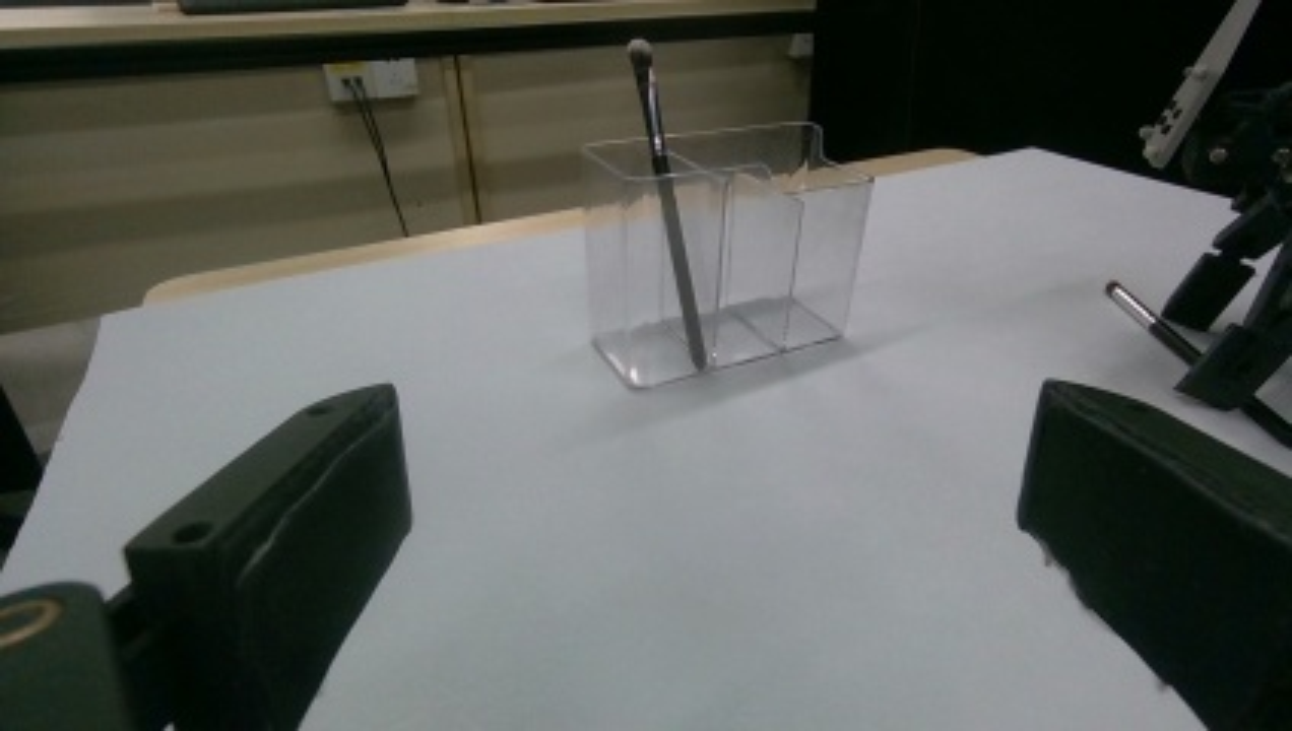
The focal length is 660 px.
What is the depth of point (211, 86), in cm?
119.5
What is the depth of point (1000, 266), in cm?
43.1
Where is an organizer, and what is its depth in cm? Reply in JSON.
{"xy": [729, 254], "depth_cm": 28.9}
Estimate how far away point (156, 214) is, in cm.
124.4
